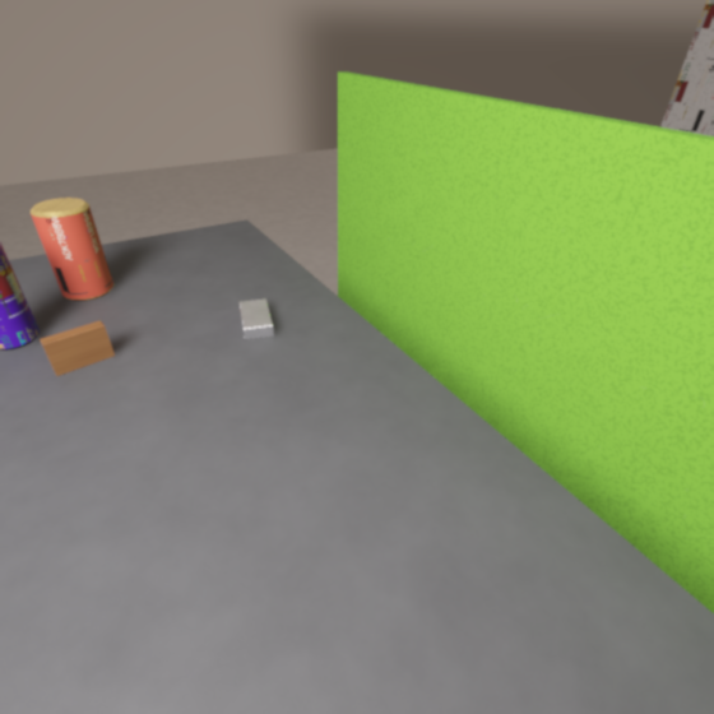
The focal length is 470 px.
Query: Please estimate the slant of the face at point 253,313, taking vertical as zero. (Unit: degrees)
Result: 90°
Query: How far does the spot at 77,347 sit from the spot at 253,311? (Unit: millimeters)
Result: 198 millimeters
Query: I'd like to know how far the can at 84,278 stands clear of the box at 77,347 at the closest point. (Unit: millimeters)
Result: 139 millimeters
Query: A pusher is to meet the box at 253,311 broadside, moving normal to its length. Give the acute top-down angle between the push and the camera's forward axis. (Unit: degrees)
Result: 74°
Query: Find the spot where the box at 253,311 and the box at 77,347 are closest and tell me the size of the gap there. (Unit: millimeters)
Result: 146 millimeters
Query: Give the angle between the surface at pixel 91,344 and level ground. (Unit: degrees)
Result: 90°
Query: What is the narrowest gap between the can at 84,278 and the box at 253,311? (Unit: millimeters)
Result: 197 millimeters
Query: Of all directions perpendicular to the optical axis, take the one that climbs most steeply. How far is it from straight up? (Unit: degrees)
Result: 36°
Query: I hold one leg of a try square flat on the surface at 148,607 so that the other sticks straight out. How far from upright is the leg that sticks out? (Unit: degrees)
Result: 0°
